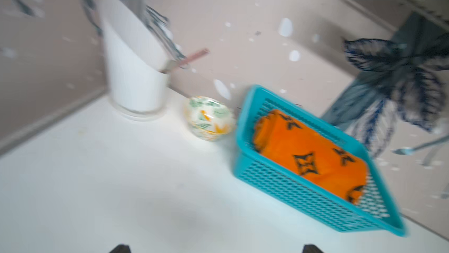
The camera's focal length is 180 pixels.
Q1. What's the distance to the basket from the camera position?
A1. Approx. 36.1 cm

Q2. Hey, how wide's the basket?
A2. Approx. 34.8 cm

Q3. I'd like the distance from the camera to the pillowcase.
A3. Approx. 40.2 cm

